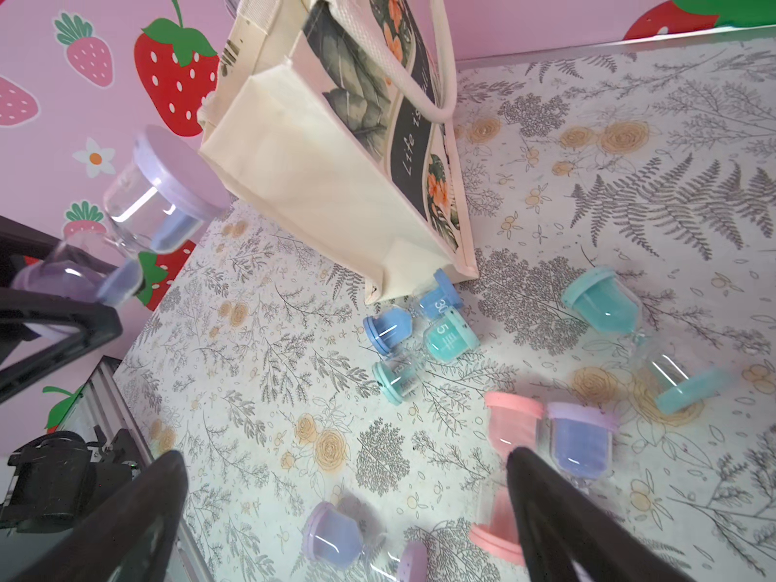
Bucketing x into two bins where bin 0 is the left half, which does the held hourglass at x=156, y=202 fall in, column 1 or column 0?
column 0
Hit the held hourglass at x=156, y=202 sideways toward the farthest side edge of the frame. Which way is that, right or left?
right
